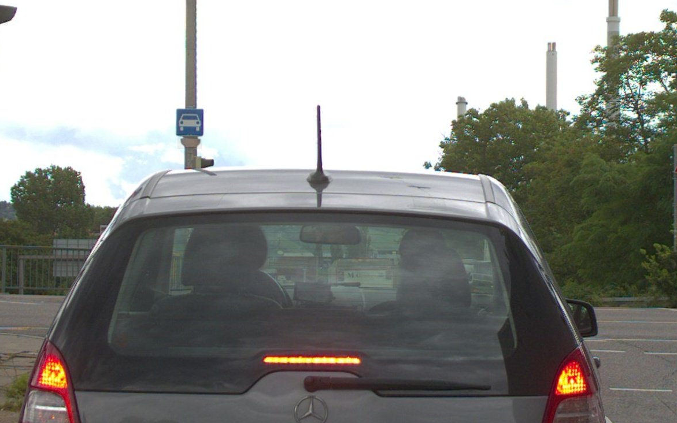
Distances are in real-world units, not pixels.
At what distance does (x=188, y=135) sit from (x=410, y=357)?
126ft

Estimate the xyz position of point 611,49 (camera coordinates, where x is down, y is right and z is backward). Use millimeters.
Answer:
(-6227, 10566, -76350)

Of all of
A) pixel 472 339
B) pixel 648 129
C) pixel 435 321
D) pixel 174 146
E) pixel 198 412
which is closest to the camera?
pixel 198 412

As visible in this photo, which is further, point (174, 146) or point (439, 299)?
point (174, 146)

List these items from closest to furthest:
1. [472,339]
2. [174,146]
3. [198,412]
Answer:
[198,412], [472,339], [174,146]

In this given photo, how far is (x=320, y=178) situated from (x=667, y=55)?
226ft

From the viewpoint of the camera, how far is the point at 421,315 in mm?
6216

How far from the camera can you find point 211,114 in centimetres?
4367

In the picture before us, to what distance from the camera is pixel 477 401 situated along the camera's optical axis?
199 inches

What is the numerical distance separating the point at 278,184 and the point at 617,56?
71.2m

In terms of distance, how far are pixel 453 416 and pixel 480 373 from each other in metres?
0.13

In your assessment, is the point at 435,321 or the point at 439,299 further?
the point at 435,321

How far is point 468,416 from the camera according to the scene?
17.0ft

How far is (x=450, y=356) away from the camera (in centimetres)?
504

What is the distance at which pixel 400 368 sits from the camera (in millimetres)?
5421

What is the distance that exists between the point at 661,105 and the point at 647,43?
257 cm

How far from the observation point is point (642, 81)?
240ft

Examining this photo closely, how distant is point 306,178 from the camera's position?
6.18 meters

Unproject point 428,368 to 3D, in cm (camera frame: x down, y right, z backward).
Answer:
(44, 25, -551)

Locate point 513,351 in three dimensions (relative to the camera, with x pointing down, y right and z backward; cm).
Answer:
(37, 46, -522)

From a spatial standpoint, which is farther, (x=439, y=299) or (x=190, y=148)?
(x=190, y=148)

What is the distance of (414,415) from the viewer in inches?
193

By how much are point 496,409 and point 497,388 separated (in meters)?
0.06
